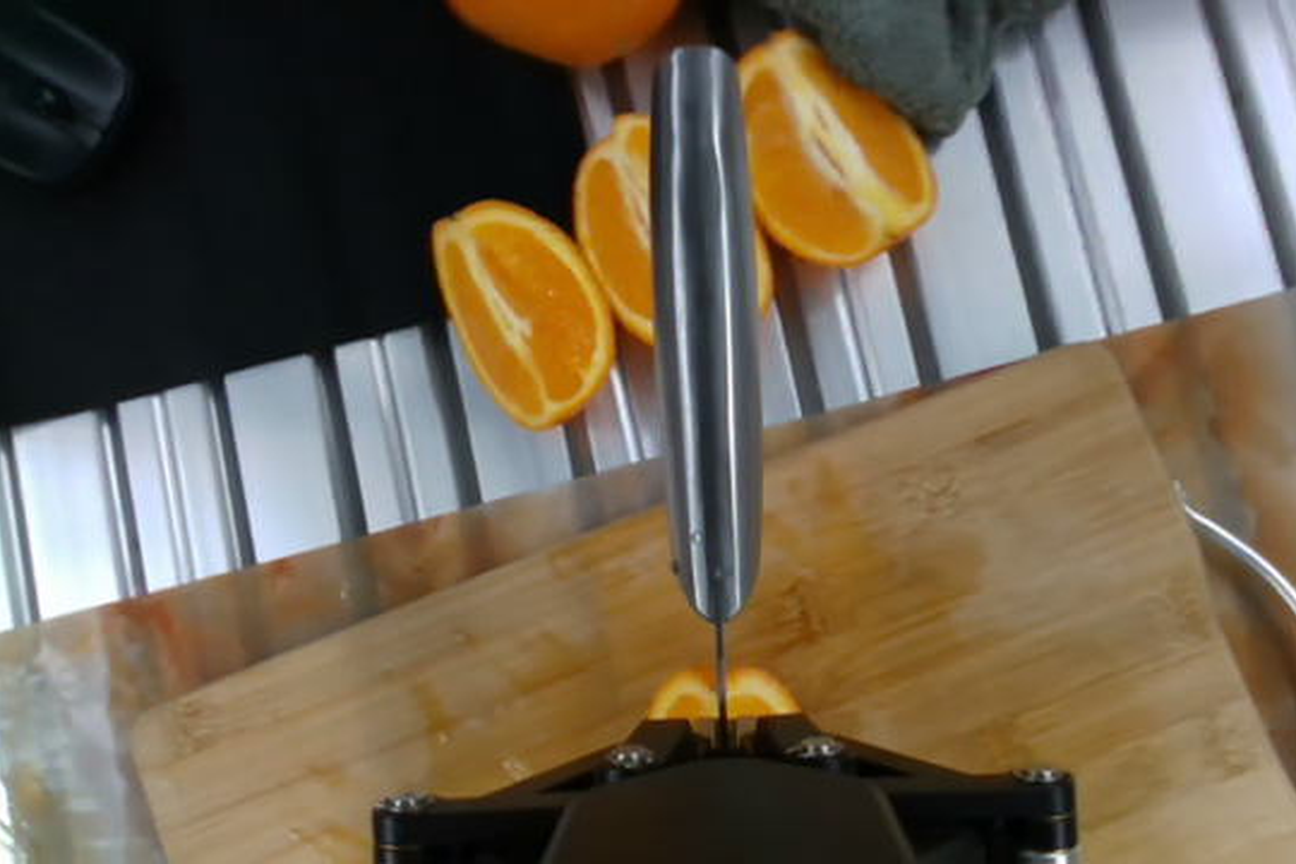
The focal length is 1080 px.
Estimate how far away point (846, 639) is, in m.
0.336
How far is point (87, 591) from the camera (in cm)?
37.6
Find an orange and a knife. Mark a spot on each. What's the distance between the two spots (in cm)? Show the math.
Orange: at (524, 298), depth ≈ 34.2 cm
Knife: at (702, 181), depth ≈ 15.7 cm
Difference across the image ≈ 6.2 cm
Depth difference = 34.2 − 15.7 = 18.5 cm
Total distance = √(difference across the image² + depth difference²) = √(6.2² + 18.5²) = 19.5 cm
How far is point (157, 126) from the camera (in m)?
0.386
